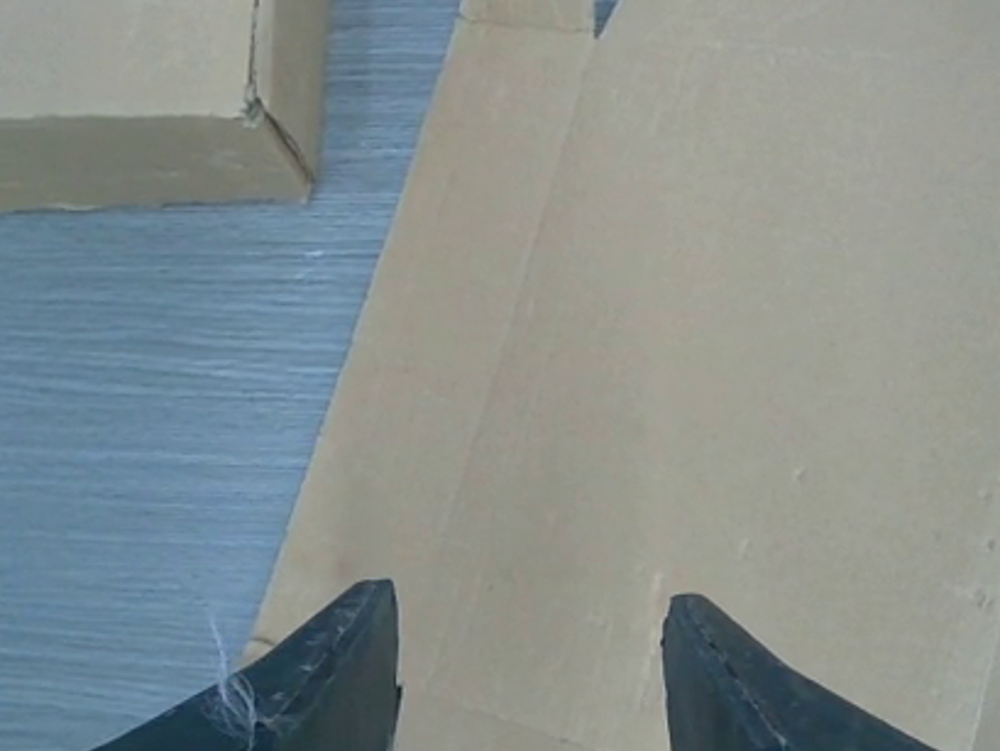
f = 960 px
claw tip to the box @ (35, 50) distance (metres): 0.292
